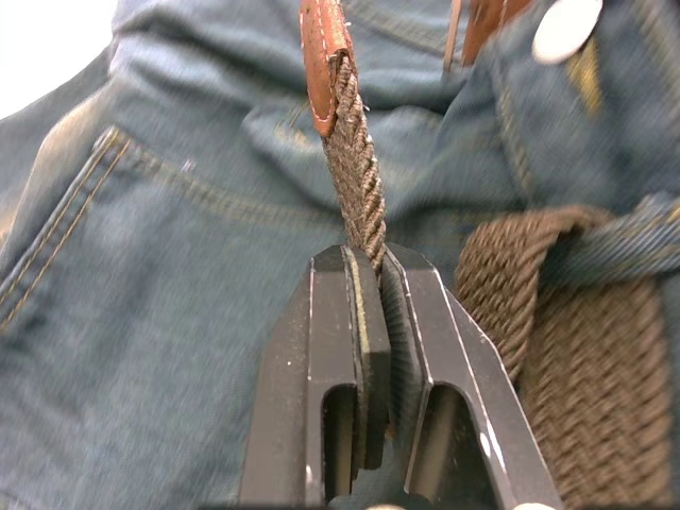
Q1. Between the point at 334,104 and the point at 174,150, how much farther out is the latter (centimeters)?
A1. 11.0 centimeters

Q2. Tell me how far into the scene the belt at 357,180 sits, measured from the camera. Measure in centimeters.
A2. 8.6 centimeters

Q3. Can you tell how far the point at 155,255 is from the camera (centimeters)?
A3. 18.3 centimeters

